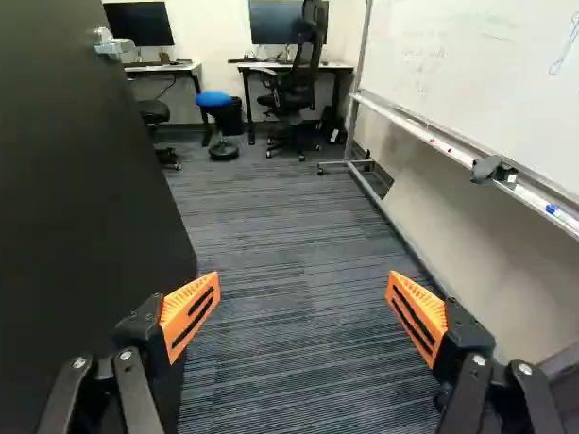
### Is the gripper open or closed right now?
It is open.

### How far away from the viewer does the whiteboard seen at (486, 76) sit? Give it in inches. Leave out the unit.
29.4

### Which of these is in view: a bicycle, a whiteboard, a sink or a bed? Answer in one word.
Whiteboard

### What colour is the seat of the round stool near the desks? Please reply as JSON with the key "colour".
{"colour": "blue"}

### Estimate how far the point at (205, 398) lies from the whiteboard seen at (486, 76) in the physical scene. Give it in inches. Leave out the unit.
59.4

